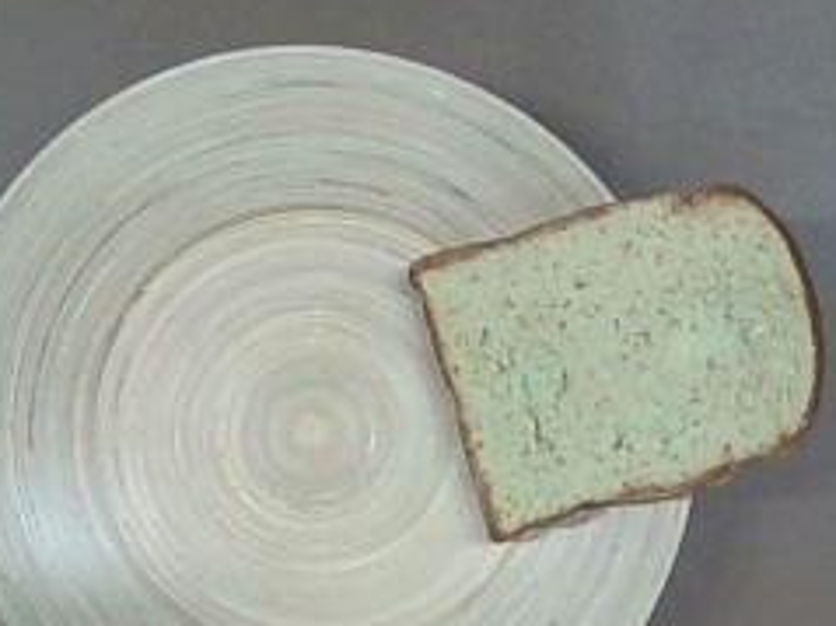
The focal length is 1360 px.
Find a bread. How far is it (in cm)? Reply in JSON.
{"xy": [631, 344], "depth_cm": 50.1}
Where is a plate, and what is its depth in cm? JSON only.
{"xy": [204, 494], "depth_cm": 56.6}
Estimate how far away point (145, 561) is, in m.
0.565
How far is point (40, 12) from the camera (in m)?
0.556
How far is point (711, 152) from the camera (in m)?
0.549
